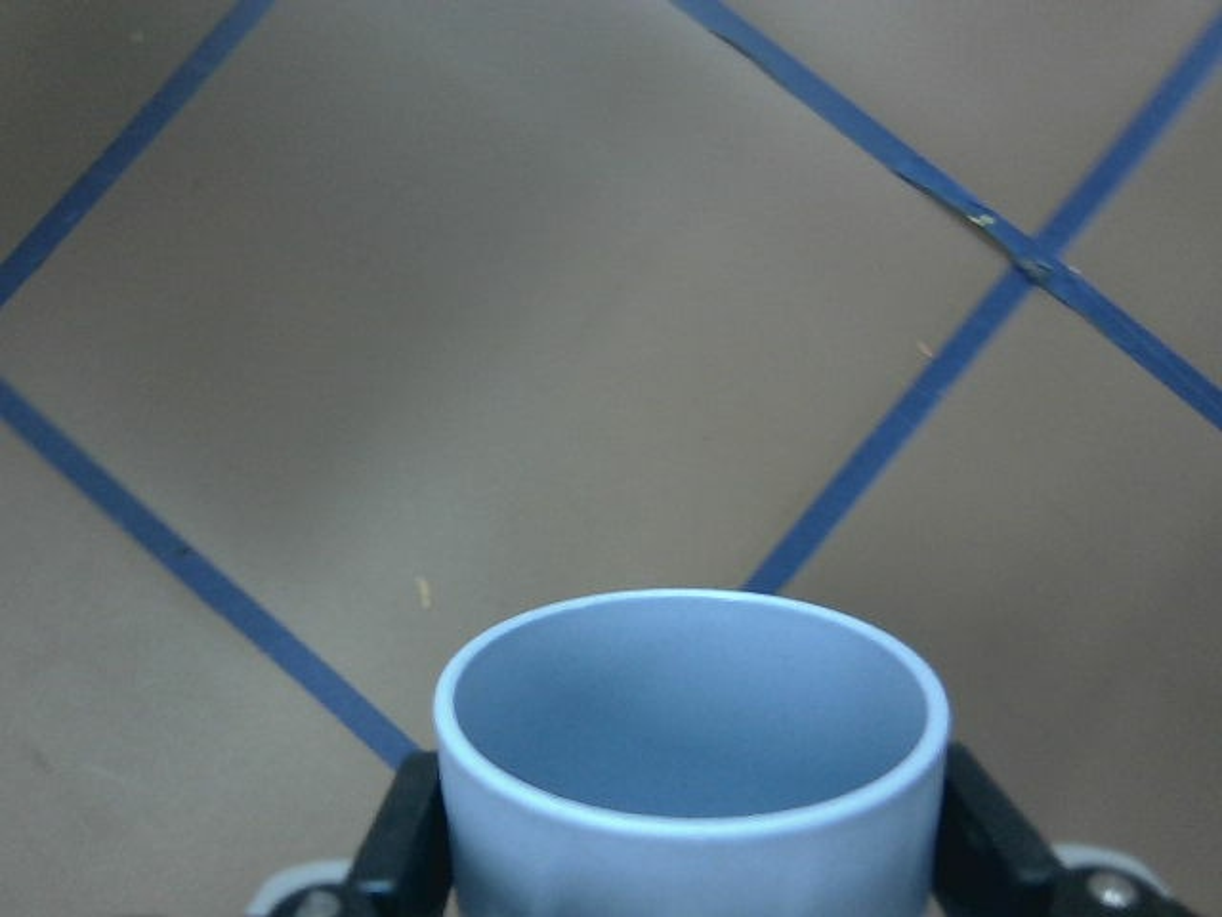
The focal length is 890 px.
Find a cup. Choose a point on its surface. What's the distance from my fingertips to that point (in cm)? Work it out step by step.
Where the fingertips would meet: pixel (680, 780), depth ≈ 16.0 cm
Cup: pixel (659, 753), depth ≈ 17.2 cm
Ahead = object depth - fingertip depth = 17.2 - 16.0 = 1.2 cm
Right of the fingertips ≈ -0.3 cm
Down from the fingertips ≈ -0.1 cm
Straight-line distance = sqrt(ahead^2 + right^2 + down^2) = sqrt(1.2^2 + (-0.3)^2 + (-0.1)^2) = 1.2 cm
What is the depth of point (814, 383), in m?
0.272
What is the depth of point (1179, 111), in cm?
27.6
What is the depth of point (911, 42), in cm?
28.0
